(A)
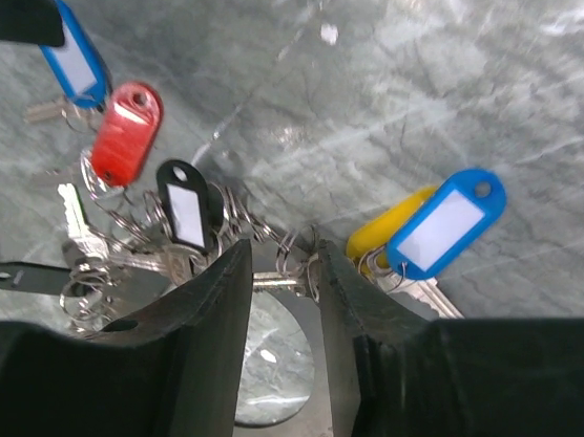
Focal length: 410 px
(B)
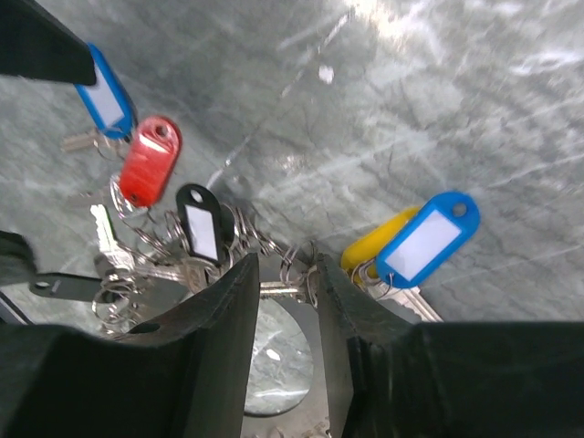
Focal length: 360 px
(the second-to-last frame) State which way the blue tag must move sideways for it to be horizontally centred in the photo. left
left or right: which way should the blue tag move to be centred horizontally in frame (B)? left
